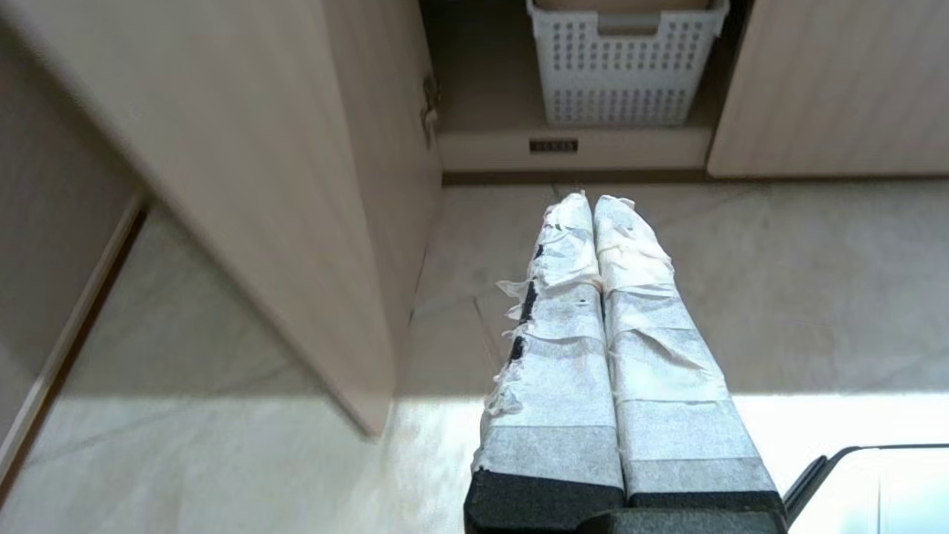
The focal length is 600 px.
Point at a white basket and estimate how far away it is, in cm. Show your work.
Location: (620, 80)
Endpoints: (538, 57), (719, 32)
Apparent size = √((719 − 538)² + (57 − 32)²) = 183 px
Actual size ≈ 24.3 cm
Depth = focal length × actual size / apparent size = 600 × 24.3 / 183 = 79.7 cm
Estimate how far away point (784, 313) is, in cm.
82.5
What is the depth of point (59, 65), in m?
0.272
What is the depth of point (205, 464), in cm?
73.0
